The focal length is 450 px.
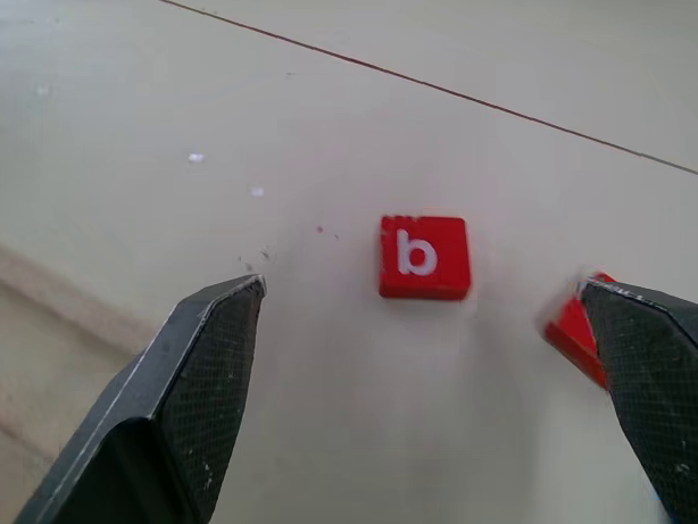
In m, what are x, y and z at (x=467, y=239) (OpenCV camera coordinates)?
(0.042, -0.008, 0.157)

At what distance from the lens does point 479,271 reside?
151 millimetres

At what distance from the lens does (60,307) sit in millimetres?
133

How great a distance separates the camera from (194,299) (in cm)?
7.7

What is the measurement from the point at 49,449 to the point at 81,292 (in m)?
0.05

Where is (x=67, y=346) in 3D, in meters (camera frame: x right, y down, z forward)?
(-0.081, 0.024, 0.126)

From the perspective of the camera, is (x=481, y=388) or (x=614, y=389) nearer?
(x=614, y=389)

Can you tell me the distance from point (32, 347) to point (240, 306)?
82 mm

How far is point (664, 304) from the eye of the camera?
0.246 feet

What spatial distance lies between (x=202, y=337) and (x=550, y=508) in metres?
0.10

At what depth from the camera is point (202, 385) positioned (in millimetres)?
67

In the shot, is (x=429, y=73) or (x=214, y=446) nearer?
(x=214, y=446)

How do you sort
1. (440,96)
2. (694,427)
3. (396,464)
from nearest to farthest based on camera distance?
(694,427), (396,464), (440,96)

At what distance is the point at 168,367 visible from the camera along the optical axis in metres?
0.06

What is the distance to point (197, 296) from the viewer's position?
7.9cm

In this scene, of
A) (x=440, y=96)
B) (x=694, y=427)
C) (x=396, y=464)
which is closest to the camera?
(x=694, y=427)

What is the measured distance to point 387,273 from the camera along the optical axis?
136 mm

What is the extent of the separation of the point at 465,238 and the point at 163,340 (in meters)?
0.10

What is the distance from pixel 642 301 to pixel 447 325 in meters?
0.07

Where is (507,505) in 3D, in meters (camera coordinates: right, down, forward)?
(0.039, 0.060, 0.110)

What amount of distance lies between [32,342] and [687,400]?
0.15 metres

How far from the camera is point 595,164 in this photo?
0.19 meters

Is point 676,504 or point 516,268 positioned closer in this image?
point 676,504
